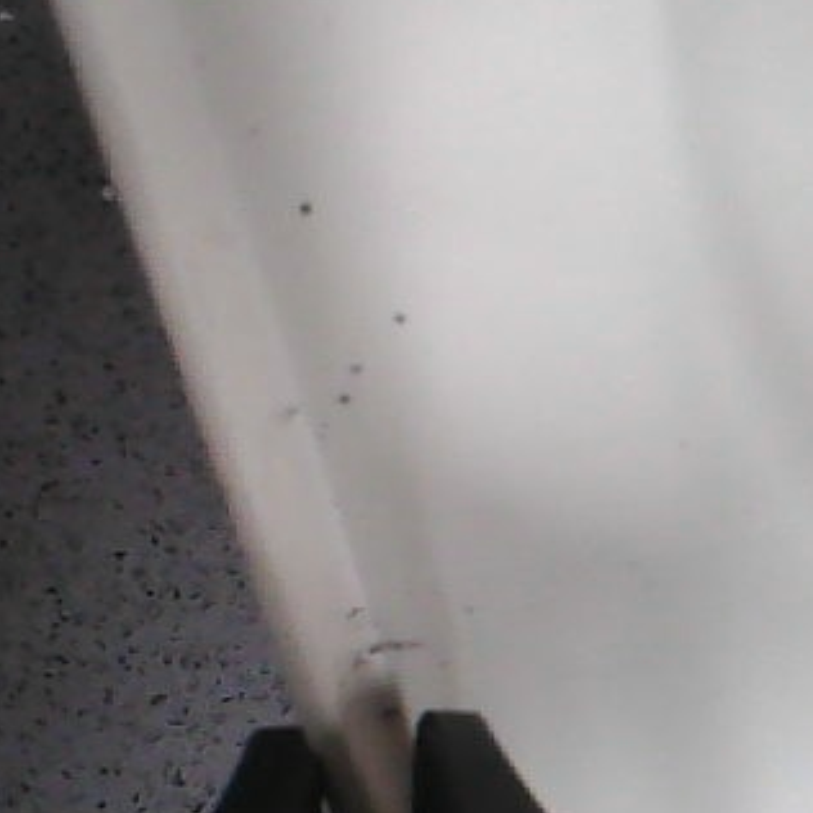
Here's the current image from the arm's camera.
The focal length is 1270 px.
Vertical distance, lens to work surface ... 9.7 inches
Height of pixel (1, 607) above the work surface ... 0.0 inches
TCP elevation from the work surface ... 4.8 inches
